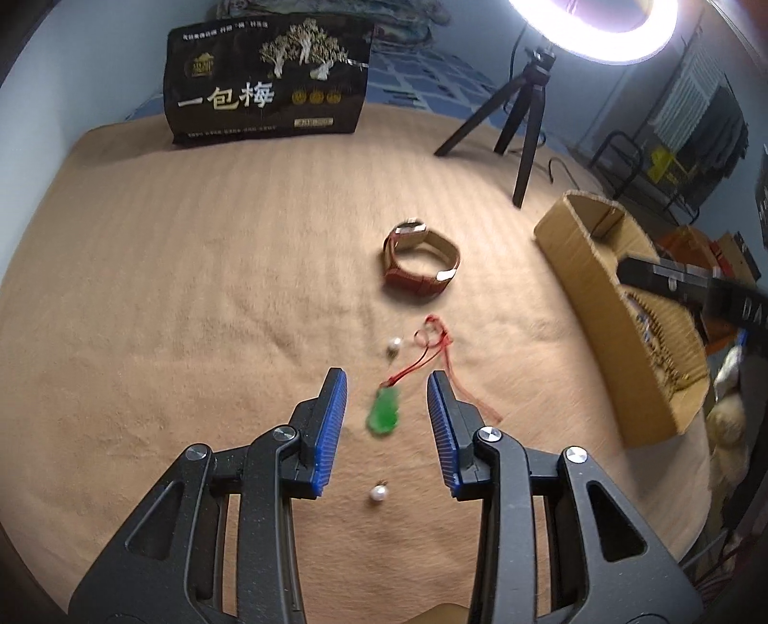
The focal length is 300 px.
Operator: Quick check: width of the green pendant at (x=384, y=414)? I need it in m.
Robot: 0.017 m
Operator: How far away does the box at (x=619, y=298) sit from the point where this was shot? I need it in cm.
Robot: 18.3 cm
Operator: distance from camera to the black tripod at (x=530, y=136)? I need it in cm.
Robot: 27.5 cm
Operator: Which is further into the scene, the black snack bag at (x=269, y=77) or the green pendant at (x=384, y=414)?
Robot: the black snack bag
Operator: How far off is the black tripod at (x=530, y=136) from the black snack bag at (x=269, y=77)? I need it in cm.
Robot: 30.1 cm
